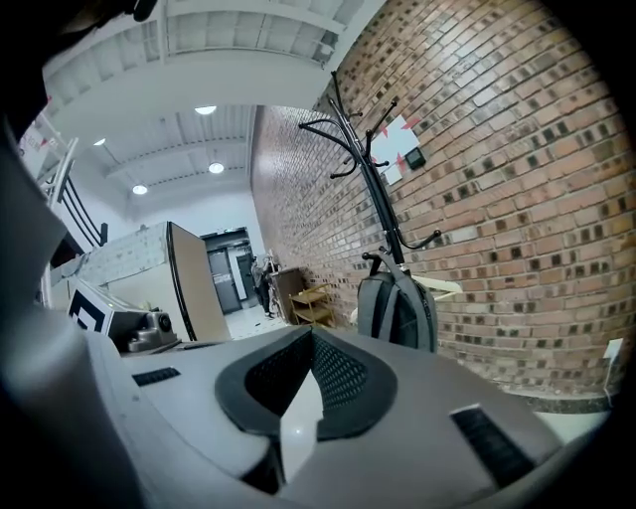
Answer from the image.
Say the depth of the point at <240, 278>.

Along the camera's viewing axis, the point at <240, 278> is 5.22 m out.

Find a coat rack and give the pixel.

<369, 169>

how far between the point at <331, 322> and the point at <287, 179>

distance from the point at <331, 322> to the point at <287, 179> is roughly 2.03 m

